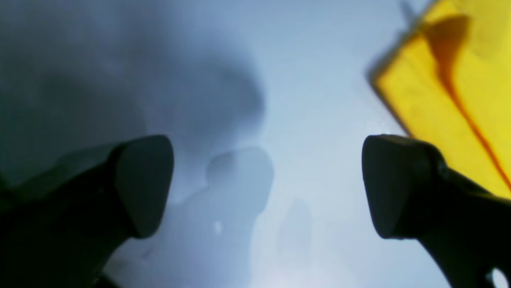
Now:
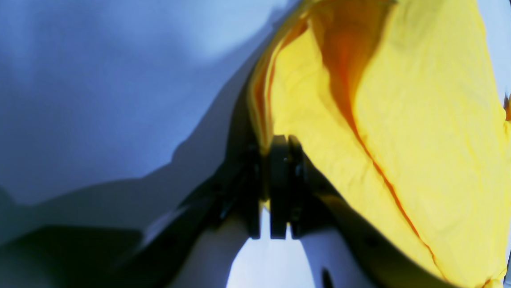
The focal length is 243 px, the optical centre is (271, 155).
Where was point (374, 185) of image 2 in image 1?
[465, 142]
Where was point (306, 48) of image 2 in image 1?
[413, 55]
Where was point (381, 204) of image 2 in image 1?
[472, 157]
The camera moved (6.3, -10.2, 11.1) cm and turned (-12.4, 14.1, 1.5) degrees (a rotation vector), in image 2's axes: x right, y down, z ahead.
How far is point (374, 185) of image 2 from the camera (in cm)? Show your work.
Match in image 1: (465, 142)
Lens distortion: small
Corrected for the turn = (465, 142) rotated by (12.4, -14.1, -1.5) degrees = (385, 90)
Parallax in y = 90 - 185 = -95 px
Pixels from centre = 90 - 155 = -65 px
Depth = (focal length · move down - pixels from centre · move ahead) / parallax = (243 · (-10.2) - (-65) · 11.1) / (-95) = (-2478.6 - (-721.5)) / (-95) = -1757.1 / (-95) = 18.5 cm
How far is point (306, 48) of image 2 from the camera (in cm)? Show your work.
Match in image 1: (413, 55)
Lens distortion: small
Corrected for the turn = (413, 55) rotated by (12.4, -14.1, -1.5) degrees = (350, -1)
Parallax in y = -1 - 48 = -49 px
Pixels from centre = -1 - 155 = -156 px
Depth = (focal length · move down - pixels from centre · move ahead) / parallax = (243 · (-10.2) - (-156) · 11.1) / (-49) = (-2478.6 - (-1731.6)) / (-49) = -747 / (-49) = 15.2 cm
